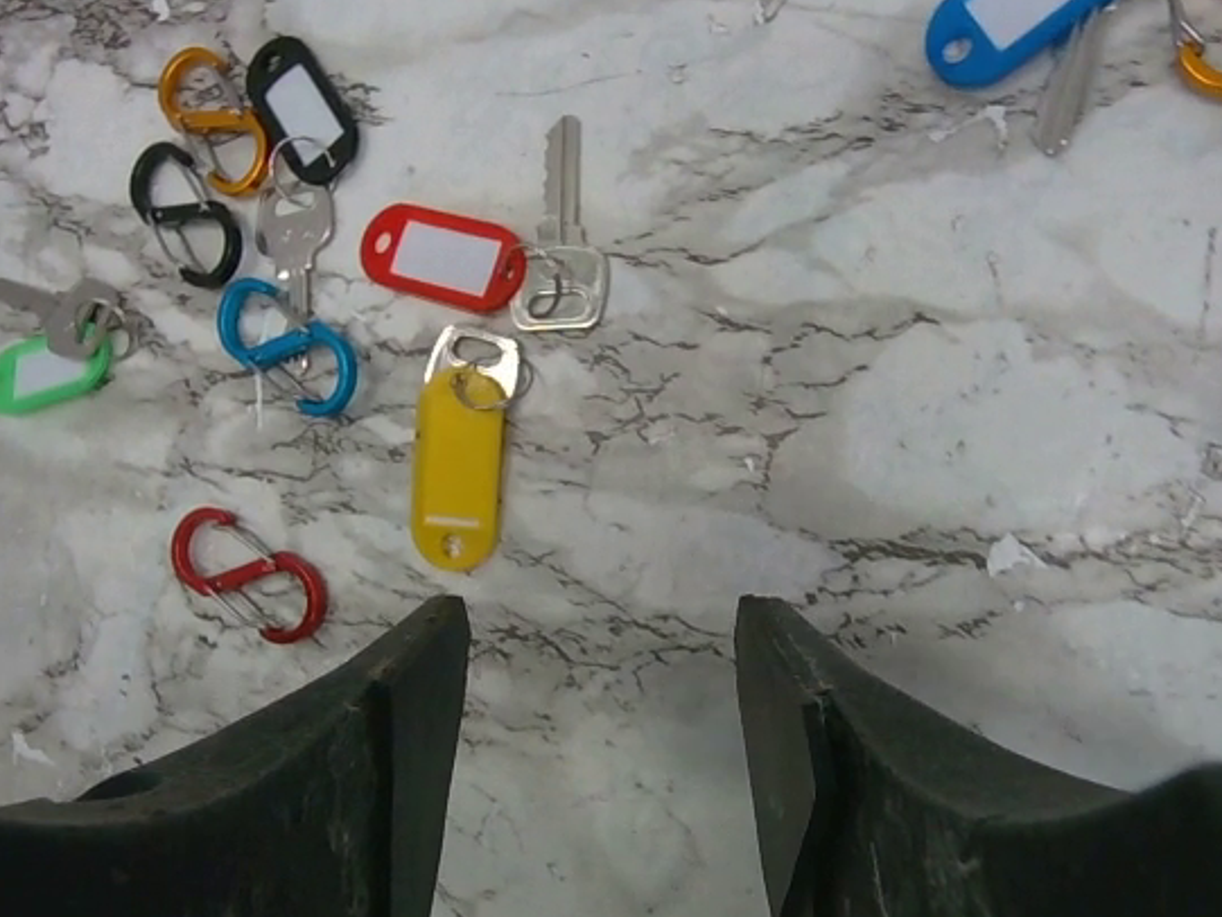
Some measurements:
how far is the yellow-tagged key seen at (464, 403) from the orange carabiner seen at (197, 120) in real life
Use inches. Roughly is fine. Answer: Approximately 5 in.
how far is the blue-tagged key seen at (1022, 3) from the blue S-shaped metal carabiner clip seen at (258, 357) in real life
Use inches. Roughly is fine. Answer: Approximately 8 in.
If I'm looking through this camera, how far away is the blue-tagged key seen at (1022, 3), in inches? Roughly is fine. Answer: 7 in from the camera.
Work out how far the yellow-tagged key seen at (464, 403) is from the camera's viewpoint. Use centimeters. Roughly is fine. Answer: The camera is 21 cm from the yellow-tagged key seen at (464, 403).
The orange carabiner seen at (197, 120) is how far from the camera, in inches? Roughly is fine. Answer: It's about 10 in away.
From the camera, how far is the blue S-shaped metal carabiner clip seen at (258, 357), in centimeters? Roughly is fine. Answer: Roughly 23 cm from the viewpoint.
